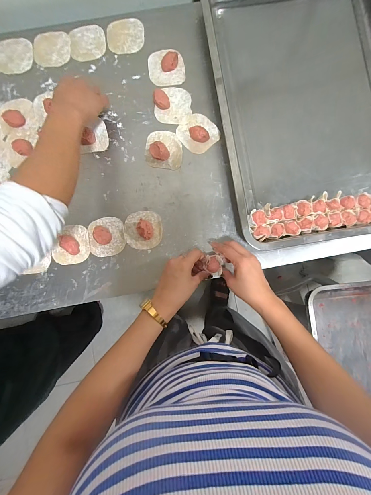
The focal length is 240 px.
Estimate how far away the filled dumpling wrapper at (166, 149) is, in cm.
48.6
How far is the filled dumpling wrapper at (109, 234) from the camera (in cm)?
47.2
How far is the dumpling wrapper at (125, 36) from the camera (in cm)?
51.4
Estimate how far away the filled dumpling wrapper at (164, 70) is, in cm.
50.7
